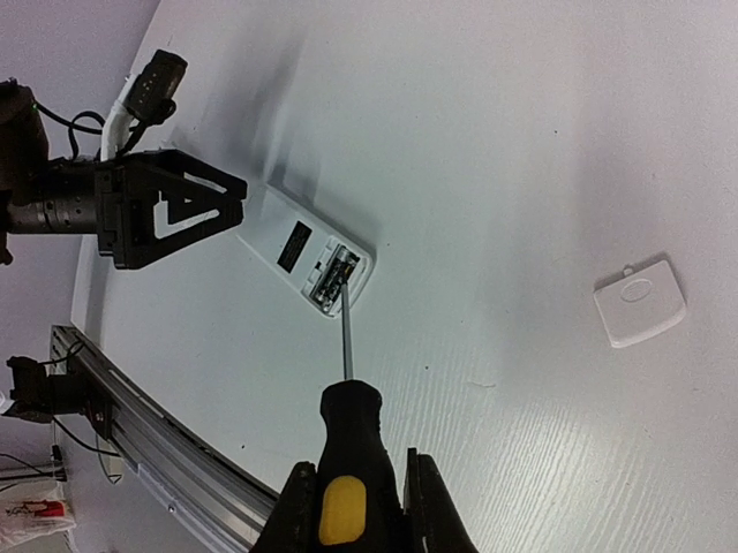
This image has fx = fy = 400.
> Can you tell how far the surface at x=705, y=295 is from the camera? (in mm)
160 mm.
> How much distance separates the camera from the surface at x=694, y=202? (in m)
0.167 m.
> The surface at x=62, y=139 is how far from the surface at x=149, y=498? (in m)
0.617 m.
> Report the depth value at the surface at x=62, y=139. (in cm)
55.2 cm.
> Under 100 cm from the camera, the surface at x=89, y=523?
Yes.
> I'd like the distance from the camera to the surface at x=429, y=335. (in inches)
9.8 in.
